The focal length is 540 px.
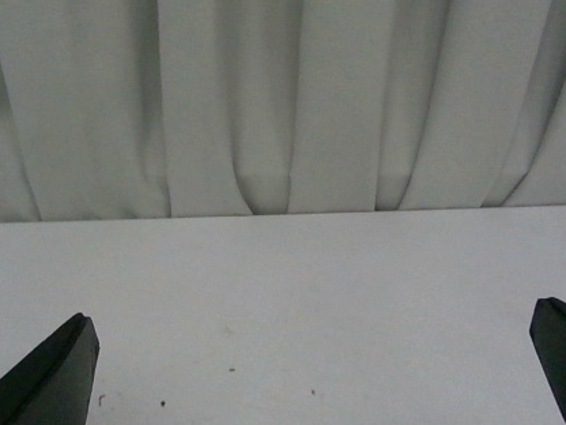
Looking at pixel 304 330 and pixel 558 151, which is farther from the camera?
pixel 558 151

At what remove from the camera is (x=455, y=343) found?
45.3cm

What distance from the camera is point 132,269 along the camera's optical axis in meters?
0.504

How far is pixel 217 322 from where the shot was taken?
462 millimetres

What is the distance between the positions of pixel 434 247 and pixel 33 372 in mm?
501

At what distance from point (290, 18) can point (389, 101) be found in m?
0.117

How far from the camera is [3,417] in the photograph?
0.242 feet

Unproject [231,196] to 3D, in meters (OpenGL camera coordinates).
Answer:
(-0.052, 0.016, -0.549)

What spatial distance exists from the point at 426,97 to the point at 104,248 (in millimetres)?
340

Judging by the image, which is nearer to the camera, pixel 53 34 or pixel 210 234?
pixel 53 34

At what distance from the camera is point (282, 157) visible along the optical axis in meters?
0.531

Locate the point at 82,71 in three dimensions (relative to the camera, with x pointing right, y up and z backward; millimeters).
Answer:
(-170, 119, -444)

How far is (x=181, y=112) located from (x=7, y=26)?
0.506 feet

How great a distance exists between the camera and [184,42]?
42.9cm

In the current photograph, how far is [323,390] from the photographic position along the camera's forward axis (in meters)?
0.407

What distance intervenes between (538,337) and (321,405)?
0.316 metres

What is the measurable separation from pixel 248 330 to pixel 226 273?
0.225 feet

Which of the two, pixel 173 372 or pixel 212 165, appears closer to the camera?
pixel 173 372

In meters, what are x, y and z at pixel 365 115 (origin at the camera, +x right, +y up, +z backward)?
(0.073, 0.087, -0.487)

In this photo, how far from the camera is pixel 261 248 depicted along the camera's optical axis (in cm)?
53.6

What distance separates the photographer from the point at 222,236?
1.803 feet
